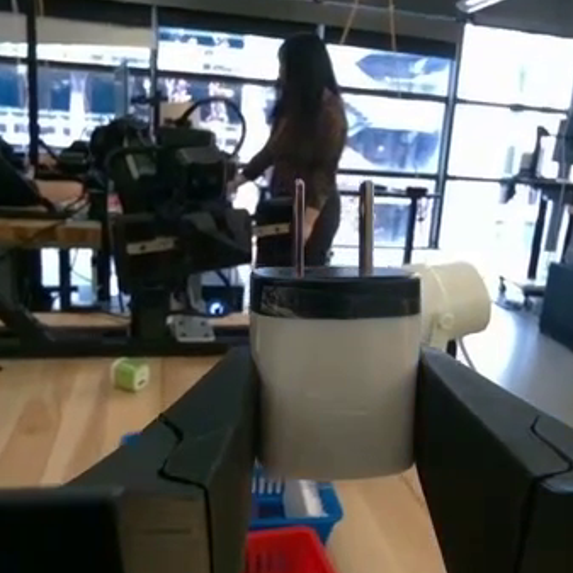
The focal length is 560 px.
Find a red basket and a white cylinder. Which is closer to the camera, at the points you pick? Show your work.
Red basket: at (286, 567), depth ≈ 33.9 cm
White cylinder: at (335, 318), depth ≈ 9.0 cm
Depths: 9.0 < 33.9
Closer to the camera: white cylinder
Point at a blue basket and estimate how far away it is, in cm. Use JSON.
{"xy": [267, 522], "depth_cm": 34.6}
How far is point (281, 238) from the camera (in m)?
0.58
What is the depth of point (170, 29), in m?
3.91
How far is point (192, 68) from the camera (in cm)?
395.7
